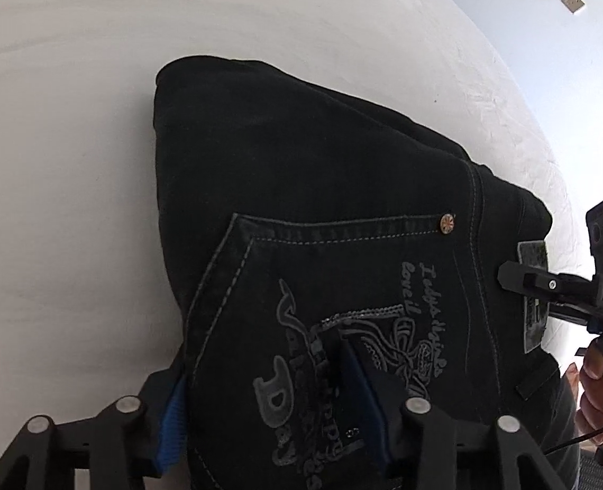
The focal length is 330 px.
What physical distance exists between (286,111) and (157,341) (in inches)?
4.23

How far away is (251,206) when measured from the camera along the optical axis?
111 millimetres

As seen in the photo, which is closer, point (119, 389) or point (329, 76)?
point (119, 389)

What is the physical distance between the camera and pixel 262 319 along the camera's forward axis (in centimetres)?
9.9

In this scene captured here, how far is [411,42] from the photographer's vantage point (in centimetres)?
27.7

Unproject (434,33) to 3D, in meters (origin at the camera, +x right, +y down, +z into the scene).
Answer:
(0.179, -0.273, 0.332)

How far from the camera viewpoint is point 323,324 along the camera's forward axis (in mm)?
115

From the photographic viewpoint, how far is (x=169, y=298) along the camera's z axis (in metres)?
0.112

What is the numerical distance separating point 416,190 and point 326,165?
5.2 centimetres

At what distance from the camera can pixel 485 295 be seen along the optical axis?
0.173 meters

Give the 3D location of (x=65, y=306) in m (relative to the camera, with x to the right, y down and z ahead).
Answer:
(-0.083, 0.022, 0.092)

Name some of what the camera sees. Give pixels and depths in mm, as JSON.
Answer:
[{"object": "white bed", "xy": [7, 129], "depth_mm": 94}]

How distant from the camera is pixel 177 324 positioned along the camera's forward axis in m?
0.111

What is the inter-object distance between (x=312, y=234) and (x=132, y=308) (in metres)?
0.072

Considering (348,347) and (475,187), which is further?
(475,187)

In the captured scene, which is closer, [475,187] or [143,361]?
[143,361]

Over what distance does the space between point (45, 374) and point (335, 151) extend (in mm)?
147

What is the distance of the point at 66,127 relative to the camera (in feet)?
0.355
